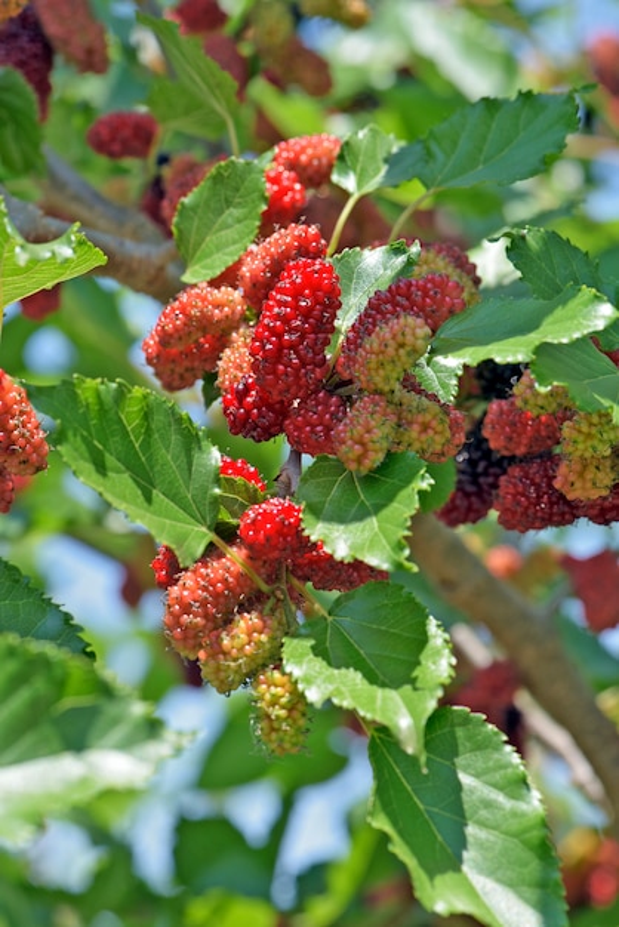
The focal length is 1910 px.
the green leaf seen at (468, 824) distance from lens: 32.3 cm
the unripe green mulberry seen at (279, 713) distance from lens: 32.1 cm
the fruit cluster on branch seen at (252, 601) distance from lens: 33.7 cm
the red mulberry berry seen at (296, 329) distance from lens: 33.7 cm
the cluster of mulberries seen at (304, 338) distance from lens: 33.7 cm
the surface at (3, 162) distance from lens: 46.5 cm
